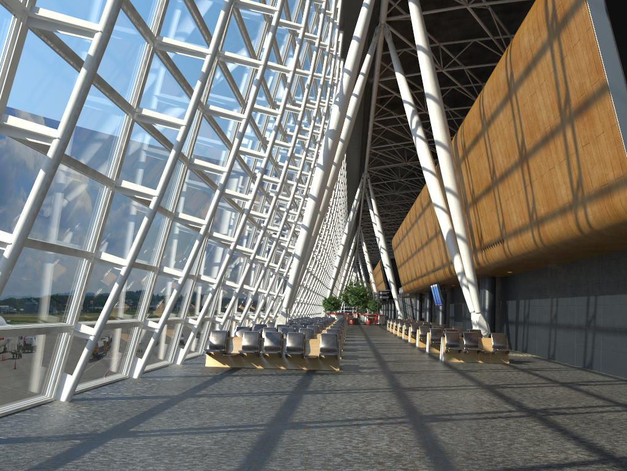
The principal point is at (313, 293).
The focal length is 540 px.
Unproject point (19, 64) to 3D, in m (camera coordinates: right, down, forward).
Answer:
(-3.04, -2.37, 5.58)

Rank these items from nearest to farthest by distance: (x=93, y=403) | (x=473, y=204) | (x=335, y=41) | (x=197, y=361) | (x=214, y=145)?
1. (x=93, y=403)
2. (x=214, y=145)
3. (x=197, y=361)
4. (x=473, y=204)
5. (x=335, y=41)

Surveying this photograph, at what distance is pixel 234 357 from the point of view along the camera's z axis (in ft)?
43.1

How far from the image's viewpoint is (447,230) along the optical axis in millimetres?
22029

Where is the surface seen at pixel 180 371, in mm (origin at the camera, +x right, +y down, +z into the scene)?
(-2956, 1710, 11984)

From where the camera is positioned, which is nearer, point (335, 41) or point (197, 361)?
point (197, 361)

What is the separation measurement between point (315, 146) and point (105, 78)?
2046 cm

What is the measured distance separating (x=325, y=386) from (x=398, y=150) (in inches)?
1833

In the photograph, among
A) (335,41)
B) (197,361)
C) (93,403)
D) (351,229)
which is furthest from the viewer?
(351,229)

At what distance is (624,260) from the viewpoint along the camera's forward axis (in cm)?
1295

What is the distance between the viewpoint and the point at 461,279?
70.8 feet

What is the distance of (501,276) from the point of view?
23417 millimetres

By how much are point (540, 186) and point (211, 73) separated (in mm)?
7902

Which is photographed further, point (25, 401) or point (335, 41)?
point (335, 41)

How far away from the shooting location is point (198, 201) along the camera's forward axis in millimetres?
12246

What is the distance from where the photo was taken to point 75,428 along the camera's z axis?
6286 mm

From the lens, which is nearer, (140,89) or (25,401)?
(25,401)

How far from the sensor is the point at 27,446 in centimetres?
547

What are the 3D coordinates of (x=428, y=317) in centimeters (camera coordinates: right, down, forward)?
(885, 177, 4137)

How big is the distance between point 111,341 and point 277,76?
10.1 m

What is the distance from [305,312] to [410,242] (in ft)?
40.9

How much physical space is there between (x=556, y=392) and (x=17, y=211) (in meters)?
9.27

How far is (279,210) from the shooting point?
21557 millimetres
